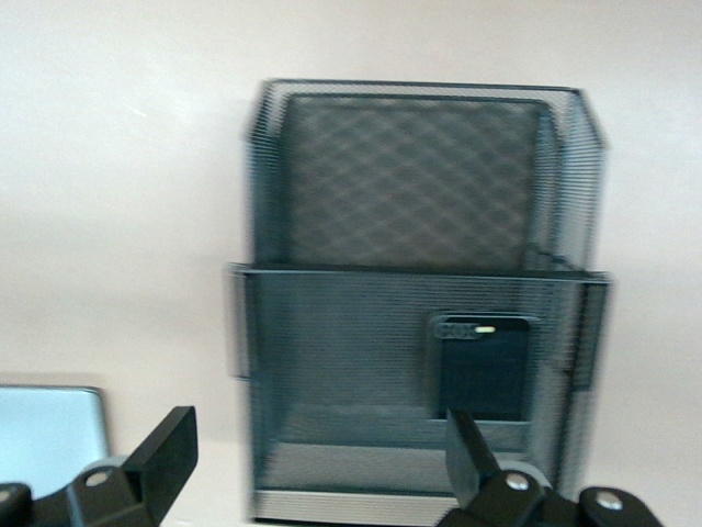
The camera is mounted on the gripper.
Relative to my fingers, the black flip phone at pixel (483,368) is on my right.
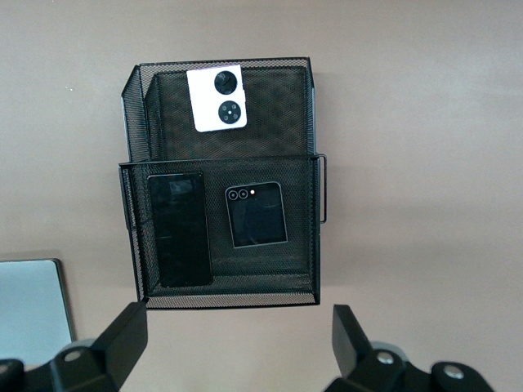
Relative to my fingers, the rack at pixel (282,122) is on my right.
